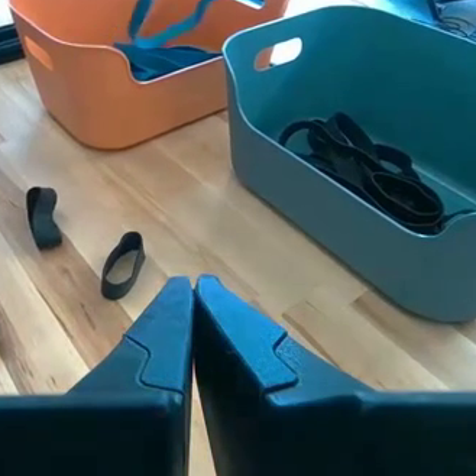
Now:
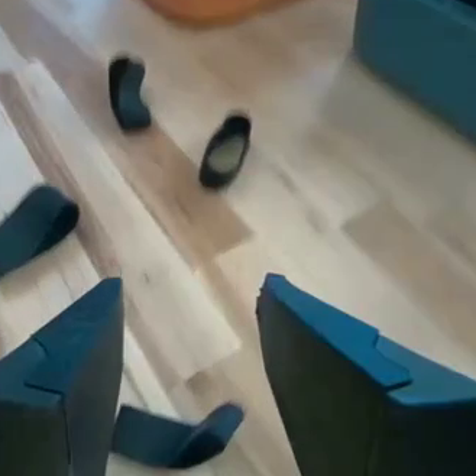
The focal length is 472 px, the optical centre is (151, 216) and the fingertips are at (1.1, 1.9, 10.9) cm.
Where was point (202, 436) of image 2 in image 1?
out of view
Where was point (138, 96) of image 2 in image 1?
[51, 217]
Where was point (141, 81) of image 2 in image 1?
[54, 204]
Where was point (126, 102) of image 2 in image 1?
[39, 224]
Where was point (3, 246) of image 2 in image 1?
out of view
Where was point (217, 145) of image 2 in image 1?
[115, 260]
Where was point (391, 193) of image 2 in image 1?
[257, 293]
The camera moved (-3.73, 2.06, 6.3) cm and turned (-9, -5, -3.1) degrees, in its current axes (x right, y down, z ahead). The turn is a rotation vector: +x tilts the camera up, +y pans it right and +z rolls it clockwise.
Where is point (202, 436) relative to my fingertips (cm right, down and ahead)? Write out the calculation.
In image 1: out of view, so can't triangulate
Estimated depth ≈ 20.0 cm
Right of the camera = (x − centre x) × depth / focal length = (202 − 151) × 20.0 / 472 = 2.2 cm
Down from the camera = (y − centre y) × depth / focal length = (436 − 216) × 20.0 / 472 = 9.3 cm
Offset = (right, down, depth) − fingertips = (2.2, 9.3, 20.0) − (1.1, 1.9, 10.9) = (1.1, 7.4, 9.1) cm
If I closed now, would that point be between the fingertips? no
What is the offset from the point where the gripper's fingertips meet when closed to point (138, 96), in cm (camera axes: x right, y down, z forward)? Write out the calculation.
In image 1: (51, 217)
Lens distortion: small
With the camera's turn undone = (51, 217) rotated by (9, 5, 3.1) degrees = (95, 138)
Disparity in x = 95 − 138 = -43 px
Pixels from centre = 95 − 151 = -56 px
Depth = (focal length × move right − pixels from centre × move ahead) / disparity = (472 × (-3.73) − (-56) × 6.3) / (-43) = (-1760.56 − (-352.8)) / (-43) = -1407.76 / (-43) = 32.7 cm
Right of the camera = (x − centre x) × depth / focal length = (138 − 151) × 32.7 / 472 = -0.9 cm
Down from the camera = (y − centre y) × depth / focal length = (96 − 216) × 32.7 / 472 = -8.3 cm
Offset = (right, down, depth) − fingertips = (-0.9, -8.3, 32.7) − (1.1, 1.9, 10.9) = (-2.0, -10.2, 21.8) cm
If I closed now, would that point be between the fingertips? no
